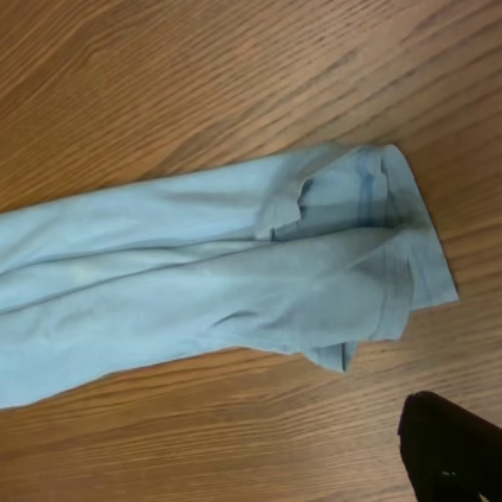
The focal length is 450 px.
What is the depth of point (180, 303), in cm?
34.0
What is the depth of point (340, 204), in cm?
27.9
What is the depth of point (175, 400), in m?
0.369
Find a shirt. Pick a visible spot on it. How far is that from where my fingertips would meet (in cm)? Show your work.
Where the fingertips would meet: at (187, 415), depth ≈ 9.5 cm
Shirt: at (138, 280), depth ≈ 34.8 cm
Forward = object depth - fingertip depth = 34.8 - 9.5 = 25.3 cm
Right of the fingertips ≈ -3.8 cm
Down from the fingertips ≈ -1.0 cm
Total distance = √(forward² + right² + down²) = √(25.3² + (-3.8)² + (-1.0)²) = 25.6 cm
